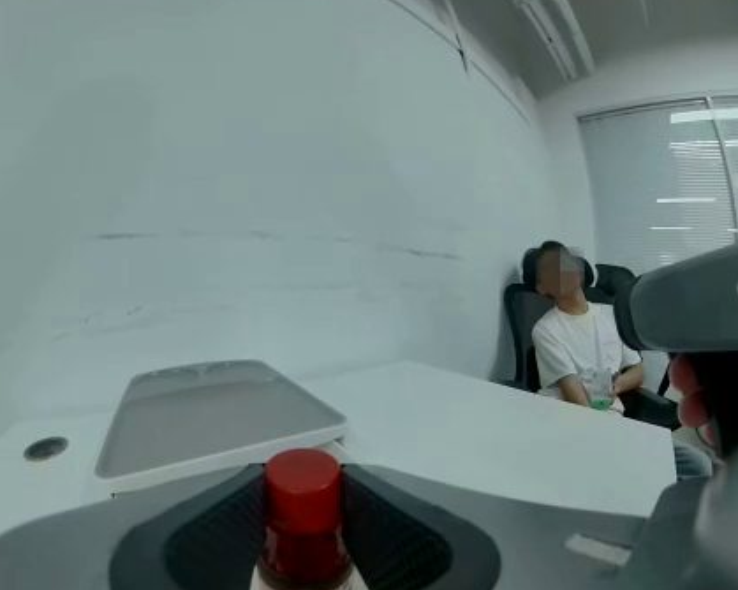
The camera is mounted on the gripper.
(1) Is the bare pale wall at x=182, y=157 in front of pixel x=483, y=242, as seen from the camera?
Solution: yes
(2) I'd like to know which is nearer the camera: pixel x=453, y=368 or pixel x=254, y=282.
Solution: pixel x=254, y=282
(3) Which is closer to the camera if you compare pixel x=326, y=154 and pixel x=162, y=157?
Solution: pixel x=162, y=157
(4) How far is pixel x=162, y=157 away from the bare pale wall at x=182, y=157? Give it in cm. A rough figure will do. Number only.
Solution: 4
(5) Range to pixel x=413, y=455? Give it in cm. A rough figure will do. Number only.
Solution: 28
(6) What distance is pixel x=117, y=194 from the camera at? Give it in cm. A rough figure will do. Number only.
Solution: 32
